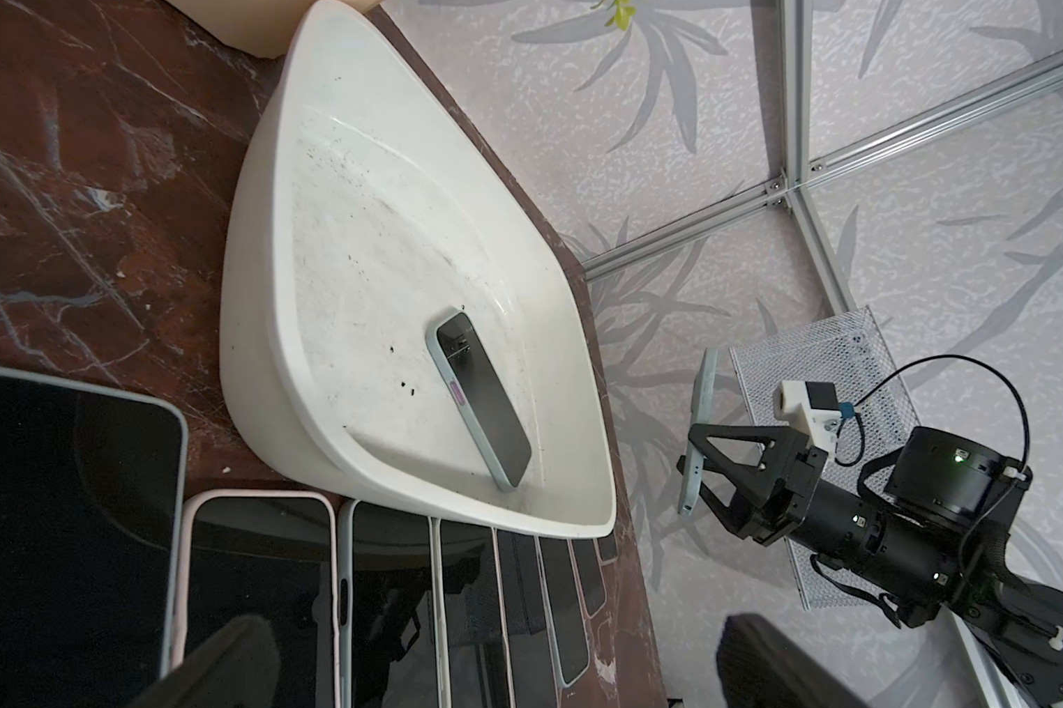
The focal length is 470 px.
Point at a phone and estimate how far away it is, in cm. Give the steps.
Pixel: (458, 352)
Opposite edges: (442, 320), (521, 478)
Size in pixels = √((521 − 442)² + (478 − 320)²) = 177 px
Actual size ≈ 14.9 cm
Distance = focal length × actual size ÷ size in pixels = 470 × 14.9 ÷ 177 = 39.6 cm
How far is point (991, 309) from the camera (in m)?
0.658
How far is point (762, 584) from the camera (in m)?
0.707
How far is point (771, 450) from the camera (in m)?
0.386
